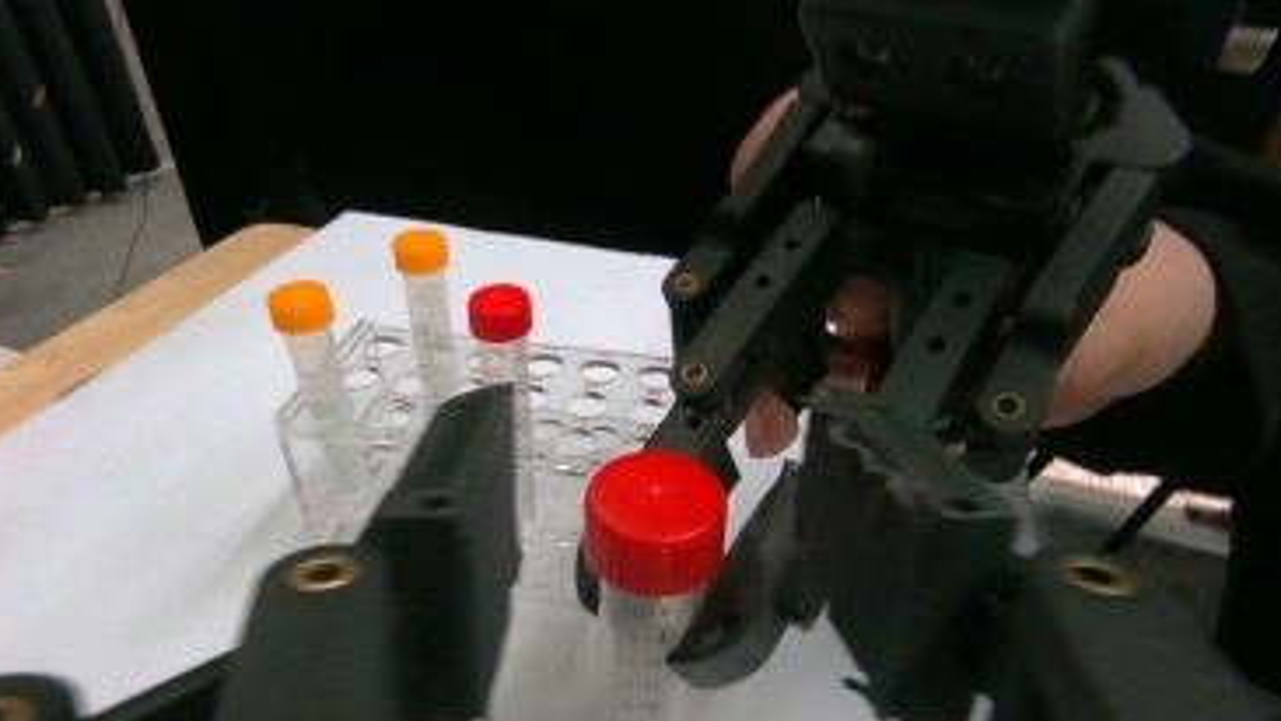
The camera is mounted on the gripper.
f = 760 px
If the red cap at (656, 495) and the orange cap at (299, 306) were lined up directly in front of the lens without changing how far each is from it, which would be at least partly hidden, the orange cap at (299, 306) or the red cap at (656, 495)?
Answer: The orange cap
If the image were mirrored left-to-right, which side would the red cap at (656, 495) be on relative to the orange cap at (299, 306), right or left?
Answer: Left
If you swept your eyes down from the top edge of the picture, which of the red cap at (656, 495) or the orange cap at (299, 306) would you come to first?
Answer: The orange cap
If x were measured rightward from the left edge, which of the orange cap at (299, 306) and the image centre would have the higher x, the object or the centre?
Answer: The centre
